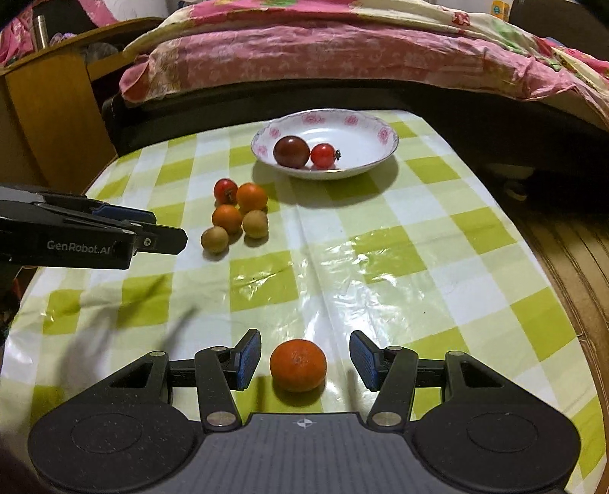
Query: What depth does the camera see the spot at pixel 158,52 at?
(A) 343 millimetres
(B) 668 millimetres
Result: (A)
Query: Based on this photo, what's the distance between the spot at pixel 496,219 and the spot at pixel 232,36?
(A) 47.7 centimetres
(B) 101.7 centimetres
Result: (A)
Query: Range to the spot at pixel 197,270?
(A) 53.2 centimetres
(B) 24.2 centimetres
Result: (B)
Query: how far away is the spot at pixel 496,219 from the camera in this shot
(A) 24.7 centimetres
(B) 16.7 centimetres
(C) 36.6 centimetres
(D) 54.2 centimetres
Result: (A)
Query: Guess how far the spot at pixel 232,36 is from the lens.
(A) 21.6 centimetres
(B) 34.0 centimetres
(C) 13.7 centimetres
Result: (B)
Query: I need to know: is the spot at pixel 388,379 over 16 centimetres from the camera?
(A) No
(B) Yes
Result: (A)
